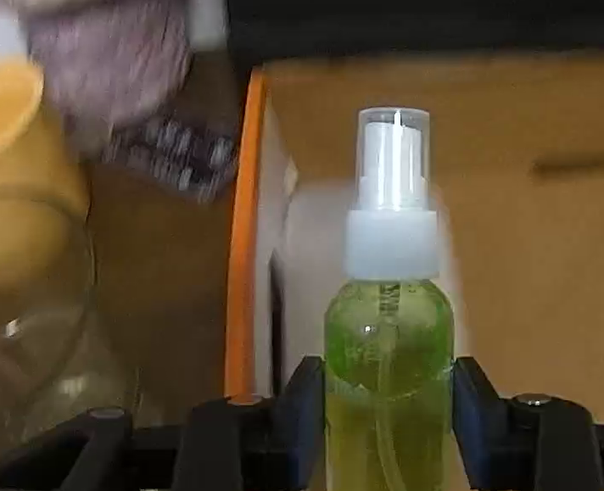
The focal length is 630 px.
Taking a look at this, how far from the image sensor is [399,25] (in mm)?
330

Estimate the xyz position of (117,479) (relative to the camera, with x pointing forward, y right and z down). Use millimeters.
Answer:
(86, -28, 34)

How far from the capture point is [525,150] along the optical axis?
0.342 meters

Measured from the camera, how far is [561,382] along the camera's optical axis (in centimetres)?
26.7

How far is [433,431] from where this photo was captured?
5.50 inches

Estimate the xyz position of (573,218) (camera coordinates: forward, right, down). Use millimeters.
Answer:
(327, 149, -14)

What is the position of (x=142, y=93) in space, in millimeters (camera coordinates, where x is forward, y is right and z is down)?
(369, -98, -90)

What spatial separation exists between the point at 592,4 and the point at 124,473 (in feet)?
1.090

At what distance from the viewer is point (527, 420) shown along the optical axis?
0.100m

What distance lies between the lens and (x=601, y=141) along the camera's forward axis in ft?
1.100

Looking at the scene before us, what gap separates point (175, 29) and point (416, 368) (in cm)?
29.8

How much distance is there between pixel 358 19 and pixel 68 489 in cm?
30.4

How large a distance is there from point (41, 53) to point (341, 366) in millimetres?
291

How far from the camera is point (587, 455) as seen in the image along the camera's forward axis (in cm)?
7.9

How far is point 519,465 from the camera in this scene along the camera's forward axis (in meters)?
0.095

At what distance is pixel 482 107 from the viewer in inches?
12.61

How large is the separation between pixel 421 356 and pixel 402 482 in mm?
31

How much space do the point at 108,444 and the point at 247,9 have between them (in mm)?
289
